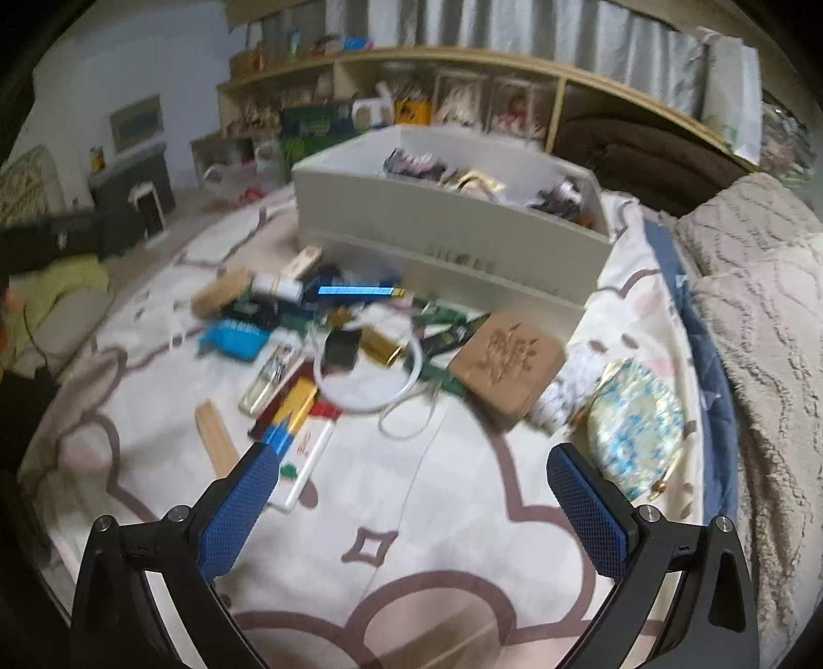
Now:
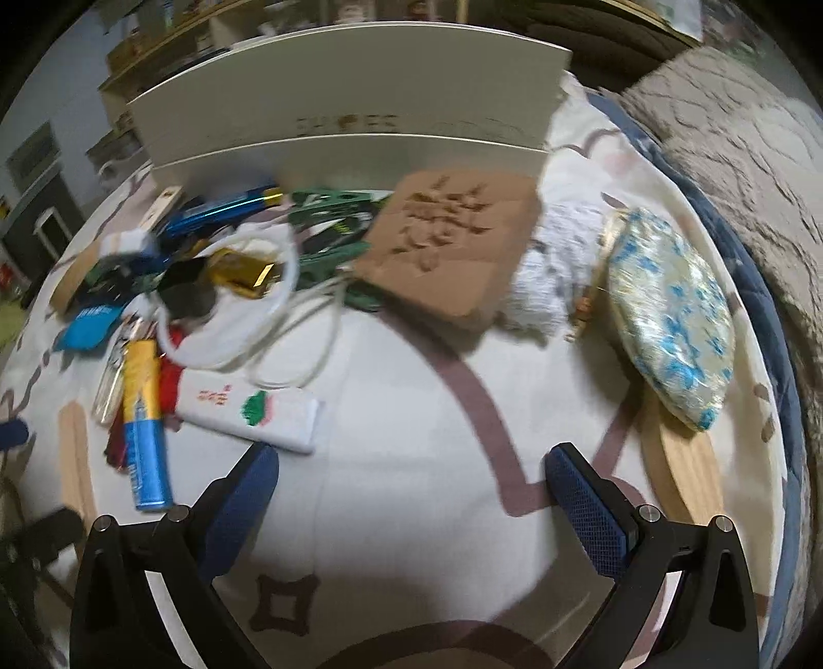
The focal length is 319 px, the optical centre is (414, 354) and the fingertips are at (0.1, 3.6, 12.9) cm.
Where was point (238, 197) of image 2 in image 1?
[373, 283]
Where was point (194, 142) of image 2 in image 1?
[341, 225]
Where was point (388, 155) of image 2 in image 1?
[483, 288]
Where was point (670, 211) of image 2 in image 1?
[669, 353]
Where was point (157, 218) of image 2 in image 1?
[301, 271]
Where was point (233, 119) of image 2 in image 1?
[379, 226]
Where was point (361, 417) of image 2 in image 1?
[440, 454]
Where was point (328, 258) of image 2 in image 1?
[437, 356]
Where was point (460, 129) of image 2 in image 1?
[532, 284]
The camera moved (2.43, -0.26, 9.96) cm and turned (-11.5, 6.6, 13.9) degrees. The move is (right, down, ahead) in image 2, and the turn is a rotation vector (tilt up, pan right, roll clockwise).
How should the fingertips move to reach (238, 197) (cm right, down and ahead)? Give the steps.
In image 1: (373, 283)
Lens distortion: too large to triangulate
Estimated depth ~ 17.0 cm
Right of the camera ~ -11.8 cm
Down from the camera ~ -10.4 cm
Offset = (right, down, depth) - fingertips = (-11.8, -10.4, 17.0) - (0.1, 3.6, 12.9) = (-11.9, -14.0, 4.1) cm
Would closing now pinch that exact spot? no
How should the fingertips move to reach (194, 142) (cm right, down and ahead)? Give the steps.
In image 1: (341, 225)
Lens distortion: too large to triangulate
Estimated depth ~ 14.9 cm
Right of the camera ~ -15.9 cm
Down from the camera ~ -15.3 cm
Offset = (right, down, depth) - fingertips = (-15.9, -15.3, 14.9) - (0.1, 3.6, 12.9) = (-16.0, -18.9, 2.0) cm
Would closing now pinch that exact spot? no
